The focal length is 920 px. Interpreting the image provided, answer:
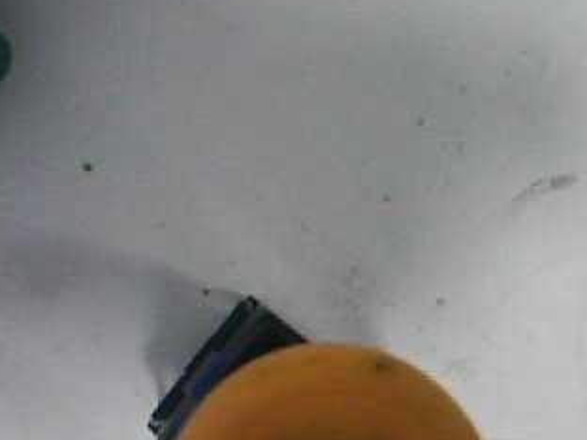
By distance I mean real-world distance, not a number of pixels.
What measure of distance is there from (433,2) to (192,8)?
1.92 inches

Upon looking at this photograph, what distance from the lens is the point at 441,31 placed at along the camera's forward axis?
18.9cm

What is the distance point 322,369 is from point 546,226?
0.10 meters

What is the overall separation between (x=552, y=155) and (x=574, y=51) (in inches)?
0.86

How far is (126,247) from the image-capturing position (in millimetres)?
183

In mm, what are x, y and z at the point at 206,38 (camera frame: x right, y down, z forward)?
(-18, -36, 186)

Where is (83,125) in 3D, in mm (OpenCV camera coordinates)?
(-42, -19, 183)

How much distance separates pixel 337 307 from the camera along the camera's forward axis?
186 millimetres

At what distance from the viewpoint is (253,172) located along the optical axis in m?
0.19

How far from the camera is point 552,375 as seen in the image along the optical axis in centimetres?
19.0

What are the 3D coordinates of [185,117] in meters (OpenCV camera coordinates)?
(-0.022, -0.021, 0.185)

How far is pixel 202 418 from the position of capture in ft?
0.36

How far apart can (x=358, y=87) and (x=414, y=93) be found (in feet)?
0.04

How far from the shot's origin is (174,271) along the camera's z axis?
184 mm

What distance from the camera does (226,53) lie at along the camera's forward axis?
186mm

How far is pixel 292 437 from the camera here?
0.10 meters

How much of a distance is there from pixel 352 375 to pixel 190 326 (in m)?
0.08
